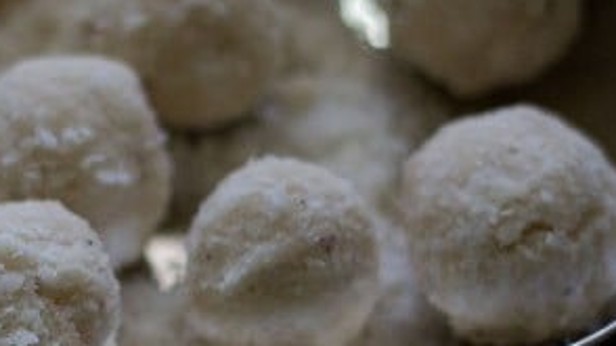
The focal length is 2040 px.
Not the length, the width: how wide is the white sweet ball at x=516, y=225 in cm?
~3.7 centimetres
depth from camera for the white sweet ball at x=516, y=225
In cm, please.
~30.2 centimetres
